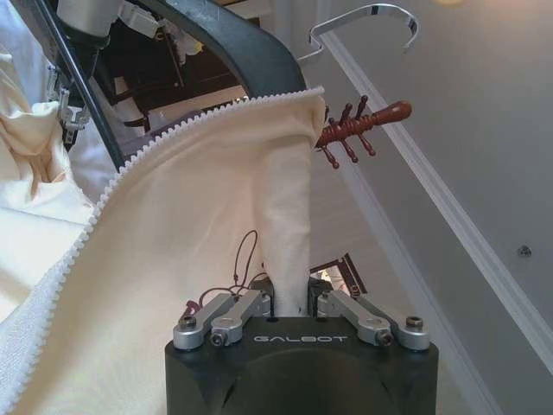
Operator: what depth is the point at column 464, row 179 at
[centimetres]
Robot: 261.0
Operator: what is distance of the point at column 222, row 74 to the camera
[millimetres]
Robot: 4991
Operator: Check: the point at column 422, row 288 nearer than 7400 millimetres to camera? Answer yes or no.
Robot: yes
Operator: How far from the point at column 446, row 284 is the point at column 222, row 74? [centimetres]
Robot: 403.5
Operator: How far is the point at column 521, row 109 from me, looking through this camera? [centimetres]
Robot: 197.3
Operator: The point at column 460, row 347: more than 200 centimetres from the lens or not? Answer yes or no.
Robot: yes
